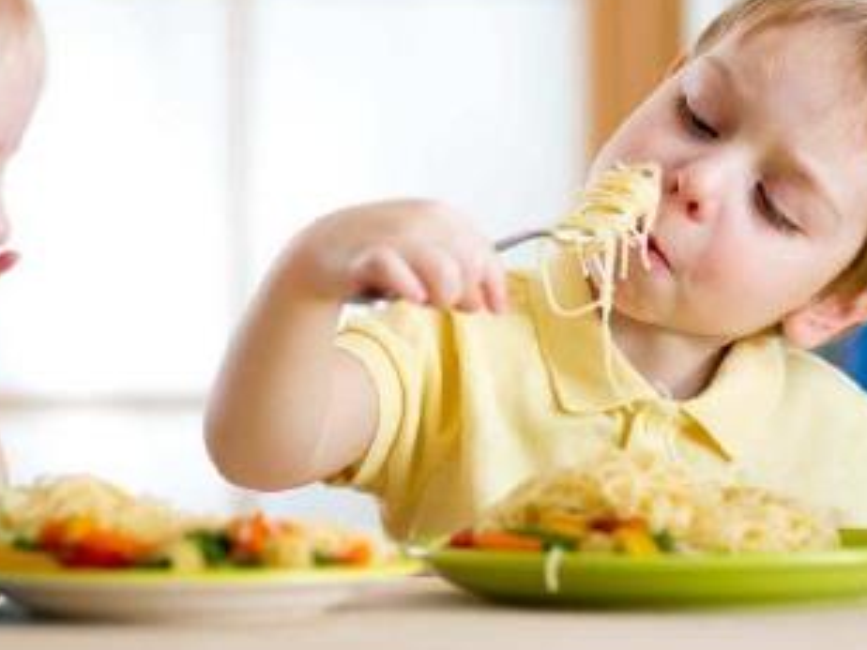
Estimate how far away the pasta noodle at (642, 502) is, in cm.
144.3
